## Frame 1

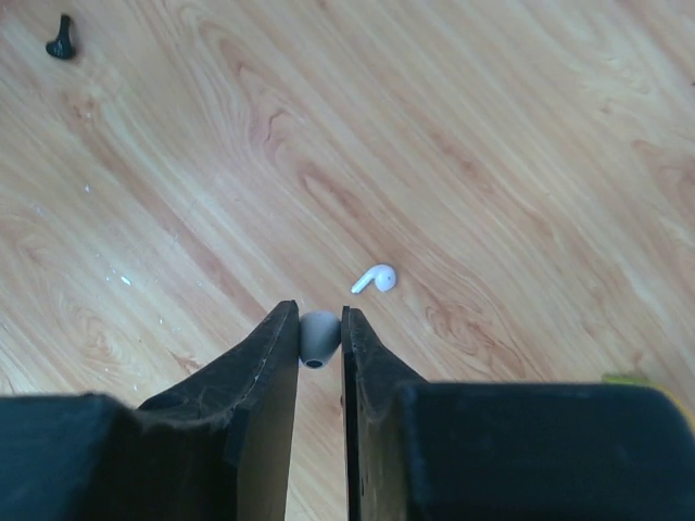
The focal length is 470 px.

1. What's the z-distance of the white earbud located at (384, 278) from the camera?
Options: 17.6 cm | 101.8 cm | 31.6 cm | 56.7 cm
31.6 cm
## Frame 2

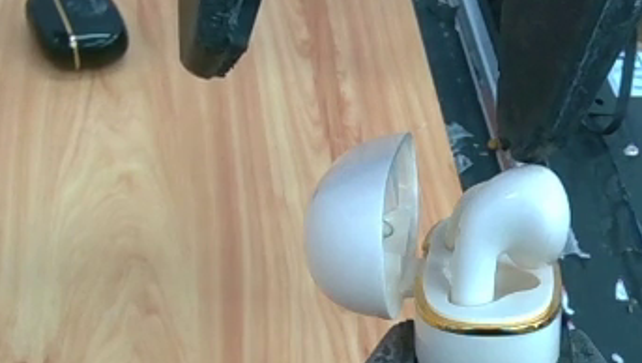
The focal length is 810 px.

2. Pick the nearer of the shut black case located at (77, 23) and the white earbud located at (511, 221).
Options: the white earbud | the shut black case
the white earbud
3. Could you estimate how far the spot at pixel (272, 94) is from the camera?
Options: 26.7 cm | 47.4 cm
47.4 cm
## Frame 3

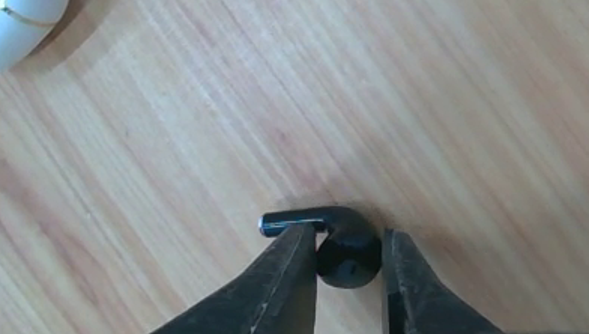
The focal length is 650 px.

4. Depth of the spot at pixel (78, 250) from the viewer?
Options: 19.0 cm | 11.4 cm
19.0 cm
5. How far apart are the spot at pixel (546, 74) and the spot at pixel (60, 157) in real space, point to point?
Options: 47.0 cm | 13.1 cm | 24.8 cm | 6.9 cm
13.1 cm
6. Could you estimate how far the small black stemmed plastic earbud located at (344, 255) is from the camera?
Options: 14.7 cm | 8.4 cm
14.7 cm
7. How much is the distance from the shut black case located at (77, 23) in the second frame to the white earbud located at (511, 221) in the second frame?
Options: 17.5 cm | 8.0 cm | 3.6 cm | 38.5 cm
38.5 cm
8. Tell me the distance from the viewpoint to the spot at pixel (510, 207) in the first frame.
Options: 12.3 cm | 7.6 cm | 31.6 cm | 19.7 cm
31.6 cm
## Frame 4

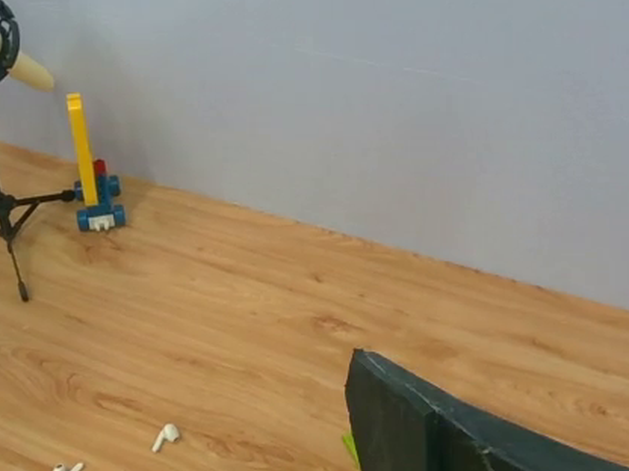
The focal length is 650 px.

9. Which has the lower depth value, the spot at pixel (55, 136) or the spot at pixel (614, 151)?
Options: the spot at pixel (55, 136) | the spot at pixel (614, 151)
the spot at pixel (614, 151)
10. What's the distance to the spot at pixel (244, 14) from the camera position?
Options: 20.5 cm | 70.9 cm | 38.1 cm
70.9 cm
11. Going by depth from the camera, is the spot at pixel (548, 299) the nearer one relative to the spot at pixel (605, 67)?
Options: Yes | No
No
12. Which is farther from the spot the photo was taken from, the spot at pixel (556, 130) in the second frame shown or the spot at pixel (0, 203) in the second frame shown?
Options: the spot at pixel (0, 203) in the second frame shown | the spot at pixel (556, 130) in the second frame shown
the spot at pixel (0, 203) in the second frame shown
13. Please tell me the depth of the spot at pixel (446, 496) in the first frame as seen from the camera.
3.0 cm.
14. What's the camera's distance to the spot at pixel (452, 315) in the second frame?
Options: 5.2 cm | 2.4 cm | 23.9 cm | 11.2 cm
11.2 cm
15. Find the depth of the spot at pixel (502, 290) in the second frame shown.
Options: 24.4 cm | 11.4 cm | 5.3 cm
11.4 cm
